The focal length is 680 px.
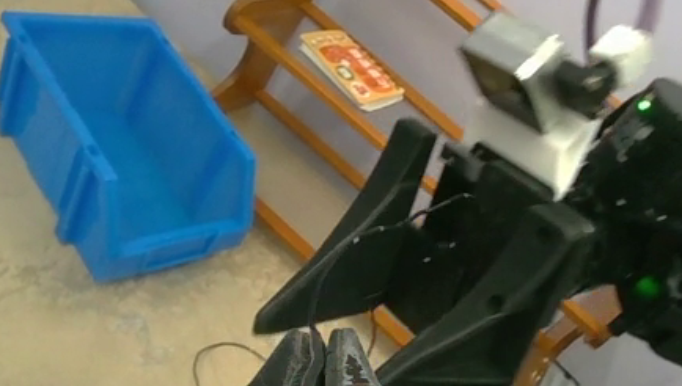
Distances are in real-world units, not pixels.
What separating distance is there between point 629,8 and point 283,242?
1.378 feet

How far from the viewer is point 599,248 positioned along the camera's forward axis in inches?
13.06

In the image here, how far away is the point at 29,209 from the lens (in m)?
0.605

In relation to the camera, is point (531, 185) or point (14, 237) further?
point (14, 237)

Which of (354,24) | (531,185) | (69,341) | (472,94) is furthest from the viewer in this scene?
(354,24)

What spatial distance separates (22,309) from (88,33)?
27.2 centimetres

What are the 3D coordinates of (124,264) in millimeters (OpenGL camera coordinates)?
(-180, -60, -565)

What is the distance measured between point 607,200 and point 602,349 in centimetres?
51.9

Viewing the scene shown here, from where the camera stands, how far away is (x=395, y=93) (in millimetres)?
742

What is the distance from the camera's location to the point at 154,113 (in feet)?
2.327

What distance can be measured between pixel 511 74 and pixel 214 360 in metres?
0.418

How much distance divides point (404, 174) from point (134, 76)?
0.486 meters

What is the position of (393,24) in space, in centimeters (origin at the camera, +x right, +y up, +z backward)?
(6.2, 19.5, -79.5)

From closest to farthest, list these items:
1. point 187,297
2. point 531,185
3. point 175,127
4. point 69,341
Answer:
point 531,185, point 69,341, point 187,297, point 175,127

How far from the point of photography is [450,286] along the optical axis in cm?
31.5

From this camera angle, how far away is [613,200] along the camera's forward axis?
0.322 metres

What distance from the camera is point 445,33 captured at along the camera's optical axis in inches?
30.17

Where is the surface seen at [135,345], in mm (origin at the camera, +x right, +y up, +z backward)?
(-170, -128, -560)

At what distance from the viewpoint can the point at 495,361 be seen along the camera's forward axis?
0.909ft

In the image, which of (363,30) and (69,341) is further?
(363,30)

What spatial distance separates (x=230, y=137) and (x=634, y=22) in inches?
15.62

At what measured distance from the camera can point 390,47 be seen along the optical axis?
0.806 metres
